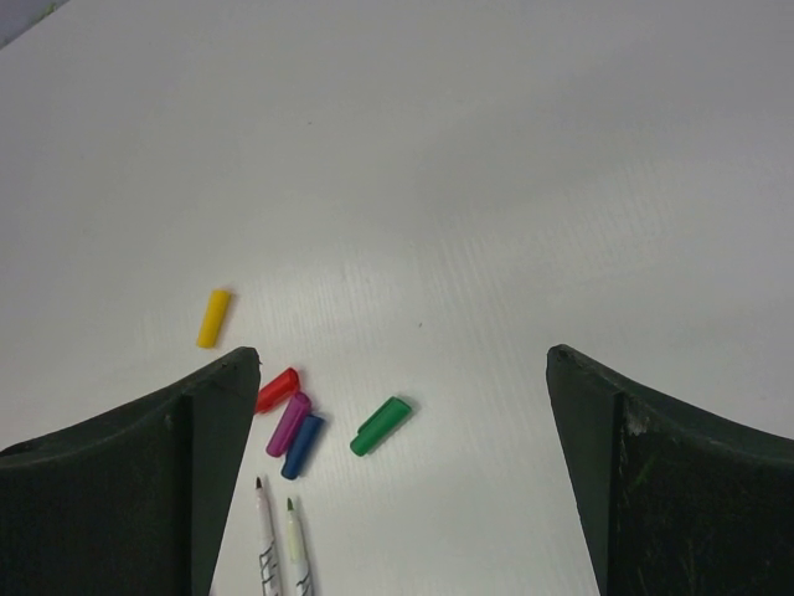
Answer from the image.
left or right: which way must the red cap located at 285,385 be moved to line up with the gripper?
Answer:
Right.
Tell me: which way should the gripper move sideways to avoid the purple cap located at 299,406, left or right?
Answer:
Right.
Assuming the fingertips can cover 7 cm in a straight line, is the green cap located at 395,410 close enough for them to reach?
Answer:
Nope.
